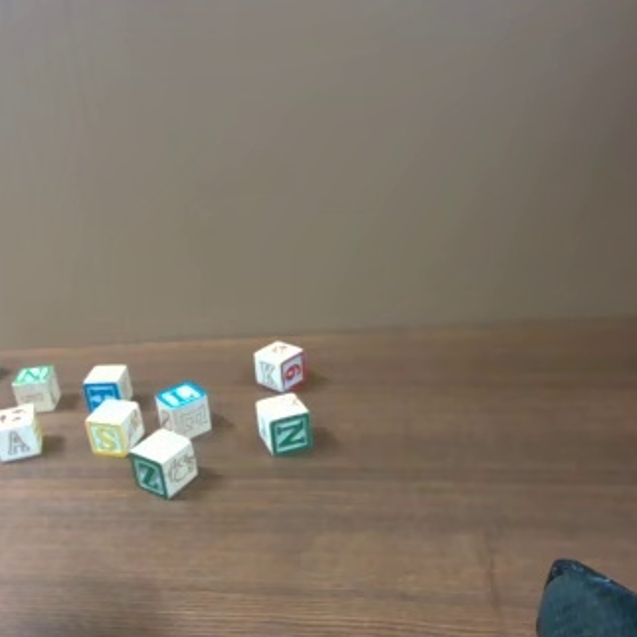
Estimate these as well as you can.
What's the approach-axis offset to the green-faced cube near 182,402 from the fingertips, in cm? Format: JSON
Answer:
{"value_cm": 34.5}
How far is the pale wooden cube near 115,426 in front of your fingers, counting only the gripper's forward direction, in cm? Format: JSON
Answer:
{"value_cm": 32.7}
Which way is the pale wooden cube near 115,426 from the fingertips, left or right, and how far, in cm? Format: JSON Use signs: + is right.
Answer:
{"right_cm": -8.5}
how much do we shift the wrist sideways to center the fingers on the green-faced cube near 182,402
(in cm) Format: JSON Count right as positive.
Answer:
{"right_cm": -3.8}
